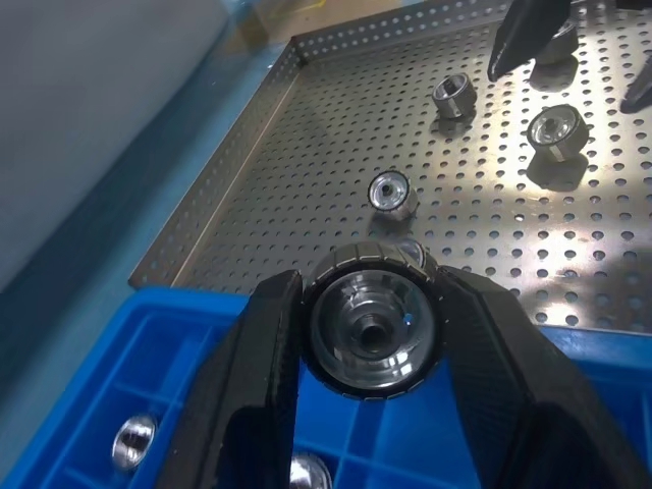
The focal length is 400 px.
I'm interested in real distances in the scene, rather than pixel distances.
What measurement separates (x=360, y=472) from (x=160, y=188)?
41.8 centimetres

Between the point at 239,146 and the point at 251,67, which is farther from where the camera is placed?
the point at 251,67

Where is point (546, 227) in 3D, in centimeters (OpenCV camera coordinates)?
(14.3, -1.3, 25.9)

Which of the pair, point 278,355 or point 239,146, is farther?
point 239,146

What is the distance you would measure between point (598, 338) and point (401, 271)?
0.355 feet

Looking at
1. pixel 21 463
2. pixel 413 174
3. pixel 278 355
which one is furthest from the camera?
pixel 413 174

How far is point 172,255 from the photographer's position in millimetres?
378

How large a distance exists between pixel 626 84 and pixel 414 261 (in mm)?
325

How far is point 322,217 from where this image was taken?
0.35 meters

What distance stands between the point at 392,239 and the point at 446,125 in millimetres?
133

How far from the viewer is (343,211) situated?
0.34 metres

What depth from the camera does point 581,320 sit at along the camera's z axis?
21.5cm

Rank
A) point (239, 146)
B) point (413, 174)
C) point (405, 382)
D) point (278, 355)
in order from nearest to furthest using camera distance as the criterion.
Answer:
point (278, 355) → point (405, 382) → point (413, 174) → point (239, 146)

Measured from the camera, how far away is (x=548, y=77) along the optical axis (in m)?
0.35

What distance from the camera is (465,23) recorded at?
44.7cm

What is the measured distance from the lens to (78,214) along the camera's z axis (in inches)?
20.94

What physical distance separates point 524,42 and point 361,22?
1.258ft

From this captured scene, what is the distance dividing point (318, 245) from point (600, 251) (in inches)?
7.71

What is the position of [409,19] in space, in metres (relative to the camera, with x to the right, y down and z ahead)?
(0.097, -0.271, 0.468)

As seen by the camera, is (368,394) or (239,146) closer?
(368,394)

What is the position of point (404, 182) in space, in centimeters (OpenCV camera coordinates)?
(5.8, -4.8, 29.8)

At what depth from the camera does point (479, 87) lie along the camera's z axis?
377 mm

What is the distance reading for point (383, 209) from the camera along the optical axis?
11.79 inches
